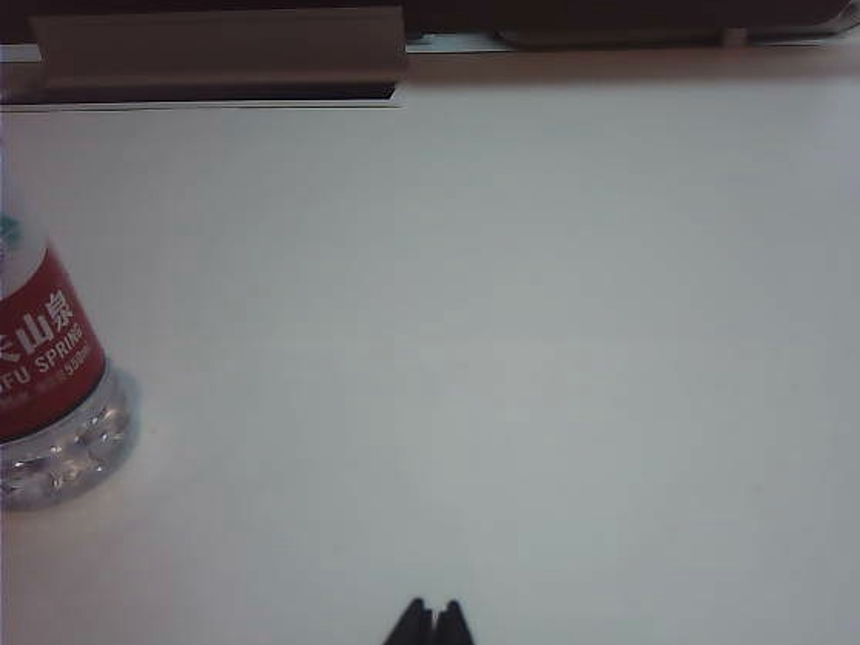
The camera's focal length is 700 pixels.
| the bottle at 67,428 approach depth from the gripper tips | 13.7 cm |
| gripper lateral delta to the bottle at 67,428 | left 15.0 cm |
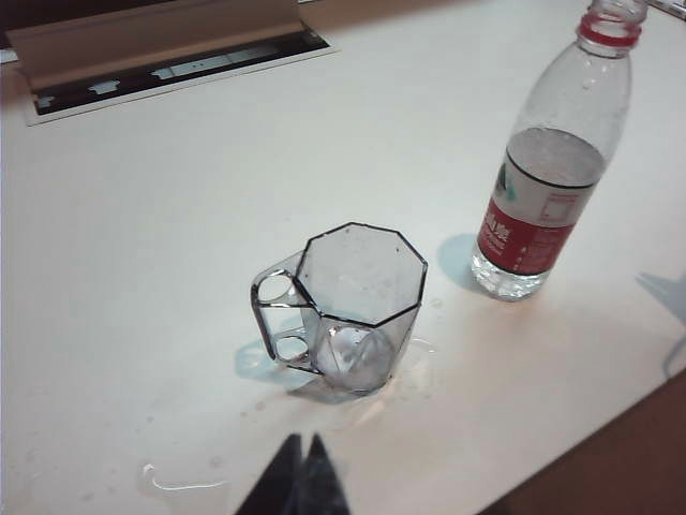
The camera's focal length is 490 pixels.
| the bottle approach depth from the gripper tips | 23.4 cm |
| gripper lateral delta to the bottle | right 13.9 cm |
